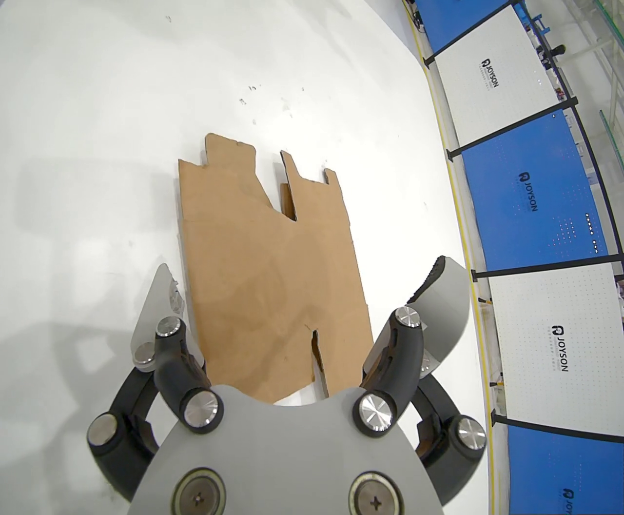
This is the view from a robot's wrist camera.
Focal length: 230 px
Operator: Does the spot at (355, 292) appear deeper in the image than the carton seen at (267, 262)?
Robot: yes
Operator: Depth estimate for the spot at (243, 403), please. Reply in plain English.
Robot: The camera is separated from the spot at (243, 403) by 60 millimeters.
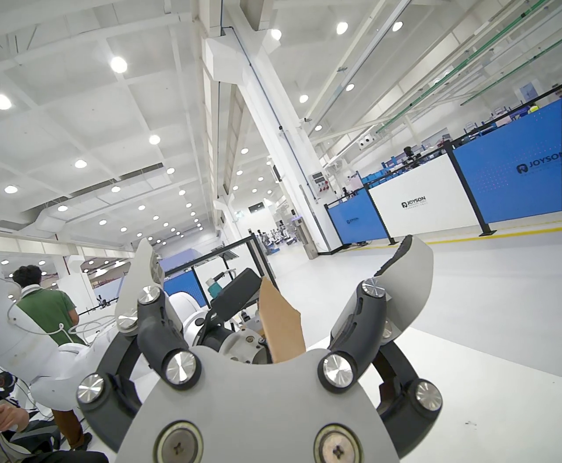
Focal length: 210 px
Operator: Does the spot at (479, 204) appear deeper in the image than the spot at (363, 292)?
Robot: yes
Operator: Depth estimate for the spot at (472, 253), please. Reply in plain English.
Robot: The camera is separated from the spot at (472, 253) by 1983 millimeters.
